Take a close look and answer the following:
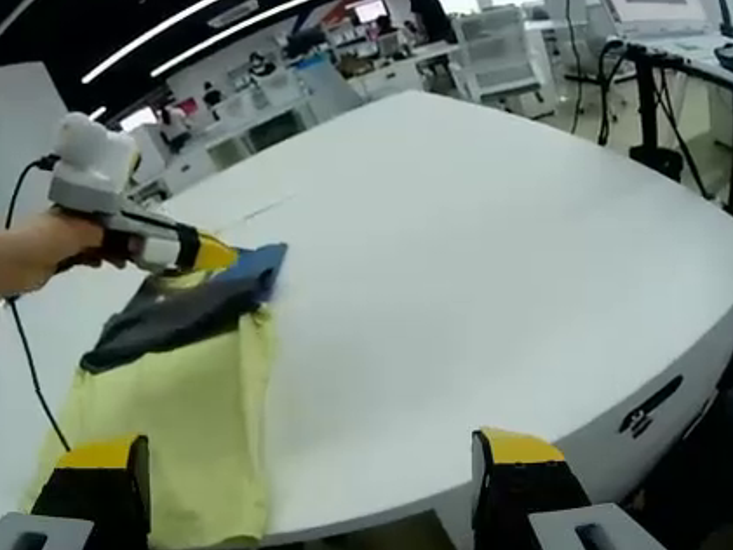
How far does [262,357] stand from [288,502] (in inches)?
5.85

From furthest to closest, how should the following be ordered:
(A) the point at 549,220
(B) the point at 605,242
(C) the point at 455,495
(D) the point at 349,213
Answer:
(D) the point at 349,213 > (A) the point at 549,220 > (B) the point at 605,242 > (C) the point at 455,495

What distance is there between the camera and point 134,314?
47.1 centimetres

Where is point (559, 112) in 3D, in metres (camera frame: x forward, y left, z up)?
(2.544, -1.653, 1.321)

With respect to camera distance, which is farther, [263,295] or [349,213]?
[349,213]

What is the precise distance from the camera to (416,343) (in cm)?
27.7

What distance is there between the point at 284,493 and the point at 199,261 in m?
0.20

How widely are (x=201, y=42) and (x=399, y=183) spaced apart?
6148mm

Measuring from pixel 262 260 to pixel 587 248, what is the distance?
380mm

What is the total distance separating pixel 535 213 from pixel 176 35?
21.298 ft

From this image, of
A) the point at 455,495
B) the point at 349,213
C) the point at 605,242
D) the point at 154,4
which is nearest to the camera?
the point at 455,495

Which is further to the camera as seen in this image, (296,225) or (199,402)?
(296,225)

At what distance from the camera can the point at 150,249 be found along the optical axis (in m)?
0.26

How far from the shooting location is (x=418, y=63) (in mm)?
2297

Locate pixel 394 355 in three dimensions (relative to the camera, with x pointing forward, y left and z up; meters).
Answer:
(0.275, -0.022, -0.061)

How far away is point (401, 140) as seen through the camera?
70.9 cm

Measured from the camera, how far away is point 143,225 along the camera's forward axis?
260mm

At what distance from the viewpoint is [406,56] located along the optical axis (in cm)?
235.0

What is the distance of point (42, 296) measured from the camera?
911 mm

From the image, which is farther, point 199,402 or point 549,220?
point 549,220

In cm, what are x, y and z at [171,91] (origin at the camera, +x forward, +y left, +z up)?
(504.1, 318.2, 317.2)

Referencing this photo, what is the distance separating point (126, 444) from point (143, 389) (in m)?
0.31

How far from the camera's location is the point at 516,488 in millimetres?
79
